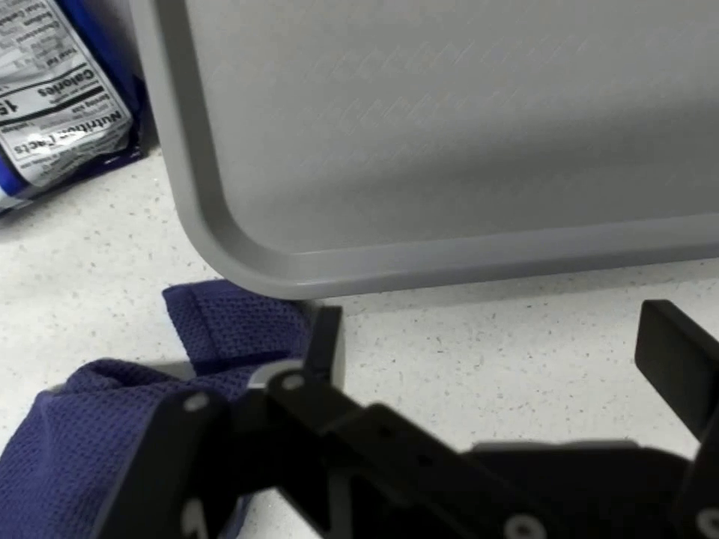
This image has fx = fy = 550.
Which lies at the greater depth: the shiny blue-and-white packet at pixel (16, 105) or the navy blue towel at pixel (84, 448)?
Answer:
the navy blue towel
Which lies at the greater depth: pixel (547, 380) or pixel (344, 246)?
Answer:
pixel (547, 380)
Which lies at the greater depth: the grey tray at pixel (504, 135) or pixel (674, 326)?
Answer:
the grey tray at pixel (504, 135)
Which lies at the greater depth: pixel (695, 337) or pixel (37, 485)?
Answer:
pixel (37, 485)
